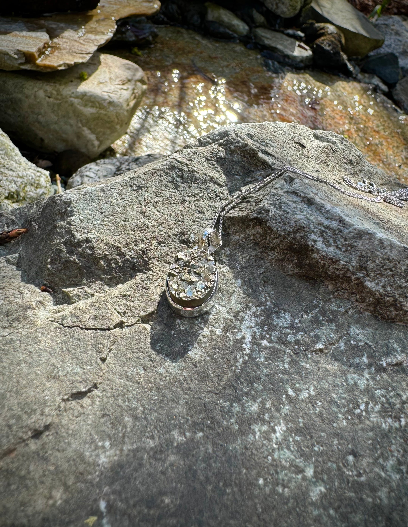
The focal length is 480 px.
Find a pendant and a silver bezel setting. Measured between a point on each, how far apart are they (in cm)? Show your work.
Pendant: at (194, 277), depth: about 19.9 cm
Silver bezel setting: at (197, 308), depth: about 19.6 cm
Offset across the image: about 1.3 cm
Depth offset = 19.9 - 19.6 = 0.3 cm
Straight-line distance = sqrt(offset across the image^2 + depth offset^2) = sqrt(1.3^2 + 0.3^2) = 1.3 cm
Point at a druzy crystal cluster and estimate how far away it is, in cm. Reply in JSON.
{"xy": [192, 274], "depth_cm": 20.0}
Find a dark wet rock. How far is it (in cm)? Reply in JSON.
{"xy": [109, 168], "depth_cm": 34.5}
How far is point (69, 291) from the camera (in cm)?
20.4
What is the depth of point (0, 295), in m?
0.199
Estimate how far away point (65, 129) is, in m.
0.397
